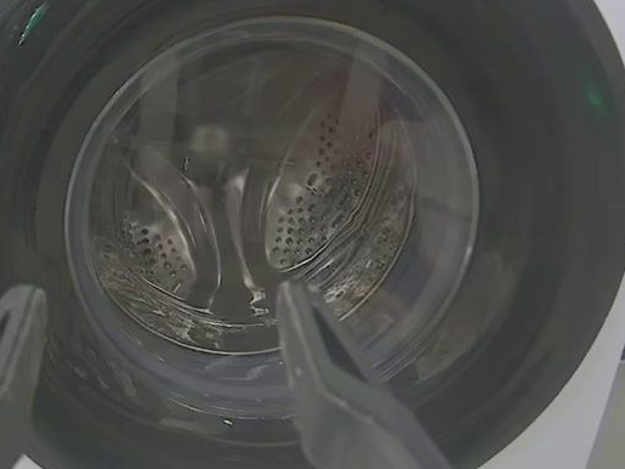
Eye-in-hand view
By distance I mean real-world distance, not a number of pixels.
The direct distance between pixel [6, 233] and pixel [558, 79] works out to 37.6 cm.
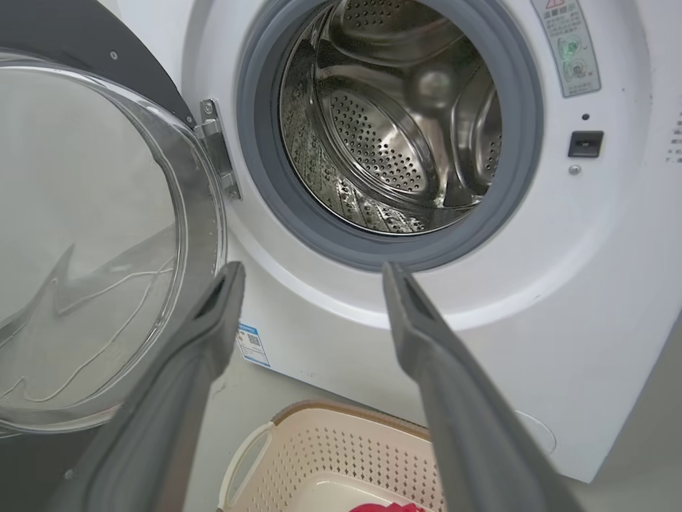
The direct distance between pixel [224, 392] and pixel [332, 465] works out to 29.2 cm.
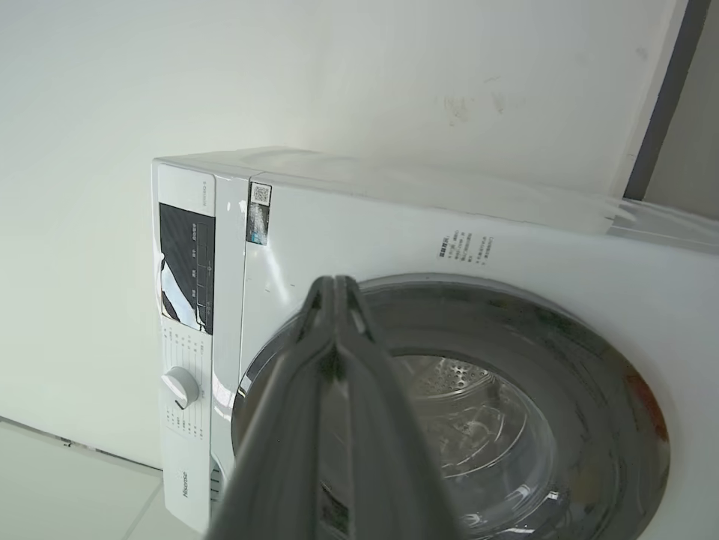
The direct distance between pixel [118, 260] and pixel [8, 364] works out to 83.1 cm.
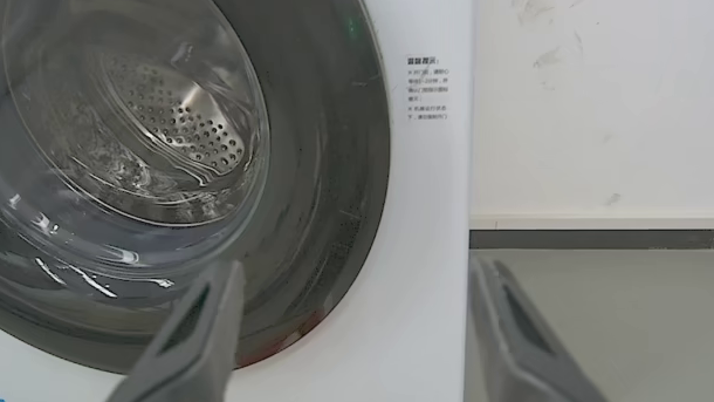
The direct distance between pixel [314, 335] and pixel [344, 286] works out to 10.7 cm.
